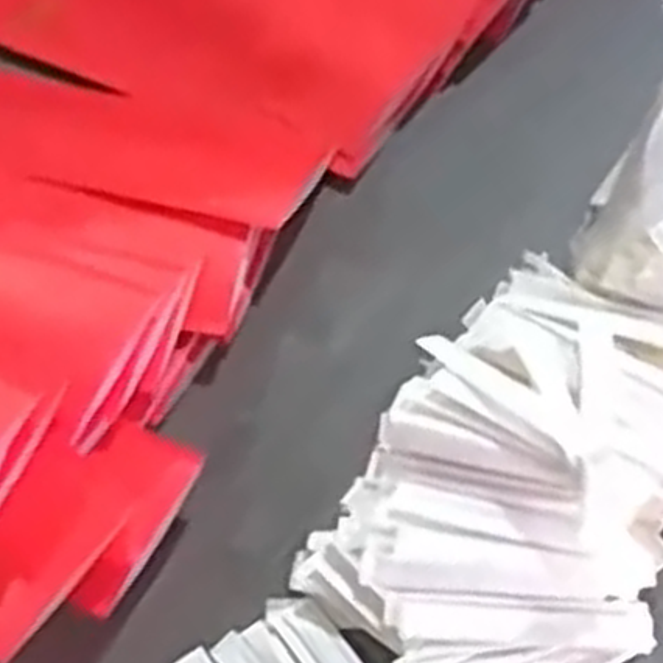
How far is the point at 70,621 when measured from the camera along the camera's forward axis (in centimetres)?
47.7

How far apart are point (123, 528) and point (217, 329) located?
106 mm

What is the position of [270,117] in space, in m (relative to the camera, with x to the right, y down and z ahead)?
(-0.028, -0.101, 0.605)

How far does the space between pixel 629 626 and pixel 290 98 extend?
0.310 metres

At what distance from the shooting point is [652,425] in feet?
1.453

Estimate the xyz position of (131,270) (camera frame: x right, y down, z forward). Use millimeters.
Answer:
(-82, -24, 524)

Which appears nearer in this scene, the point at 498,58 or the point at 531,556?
the point at 531,556

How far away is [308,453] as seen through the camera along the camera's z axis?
1.665 ft

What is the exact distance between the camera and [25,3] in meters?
0.682

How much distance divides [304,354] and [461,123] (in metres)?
0.151

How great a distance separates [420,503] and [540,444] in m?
0.052

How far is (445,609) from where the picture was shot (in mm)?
442

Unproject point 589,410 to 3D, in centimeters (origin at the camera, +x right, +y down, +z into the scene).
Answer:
(9.5, 2.9, 44.2)

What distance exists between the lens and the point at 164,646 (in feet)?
1.538

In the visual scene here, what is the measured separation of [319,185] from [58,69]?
0.162 metres

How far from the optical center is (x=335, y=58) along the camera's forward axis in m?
0.613

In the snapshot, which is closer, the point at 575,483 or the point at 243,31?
the point at 575,483

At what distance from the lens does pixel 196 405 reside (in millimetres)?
529

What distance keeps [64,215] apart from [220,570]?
0.173 metres

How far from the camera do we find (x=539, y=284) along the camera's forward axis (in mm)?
489

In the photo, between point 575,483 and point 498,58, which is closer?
point 575,483
